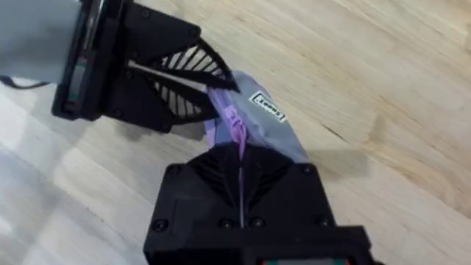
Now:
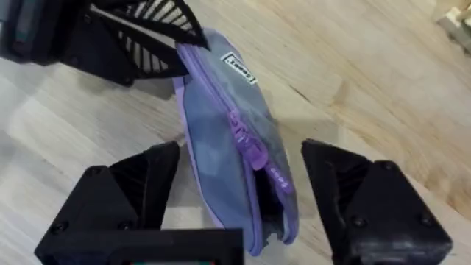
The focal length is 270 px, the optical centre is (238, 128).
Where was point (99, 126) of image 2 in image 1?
[138, 174]
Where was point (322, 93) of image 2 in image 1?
[357, 131]
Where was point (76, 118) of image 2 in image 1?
[116, 167]
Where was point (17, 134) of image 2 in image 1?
[62, 184]
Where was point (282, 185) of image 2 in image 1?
hidden
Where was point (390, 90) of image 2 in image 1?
[429, 123]
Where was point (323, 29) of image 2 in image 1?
[352, 67]
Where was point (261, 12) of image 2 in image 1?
[289, 55]
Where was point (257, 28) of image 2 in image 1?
[286, 71]
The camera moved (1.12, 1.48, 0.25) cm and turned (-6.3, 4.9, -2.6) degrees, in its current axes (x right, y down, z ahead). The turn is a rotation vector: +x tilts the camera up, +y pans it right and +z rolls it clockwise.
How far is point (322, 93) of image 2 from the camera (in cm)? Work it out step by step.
Same point in image 1: (357, 131)
Lens distortion: small
Corrected for the turn = (357, 131) rotated by (6.3, -4.9, 2.6) degrees = (331, 106)
Shift in y = 106 - 93 = 13 px
Pixels from centre = 106 - 128 = -22 px
Depth = (focal length * move down - pixels from centre * move ahead) / shift = (270 * 1.48 - (-22) * 0.25) / 13 = (399.6 - (-5.5)) / 13 = 405.1 / 13 = 31.2 cm
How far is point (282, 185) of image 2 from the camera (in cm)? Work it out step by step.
Same point in image 1: hidden, so can't triangulate
Estimated depth ~ 20.0 cm
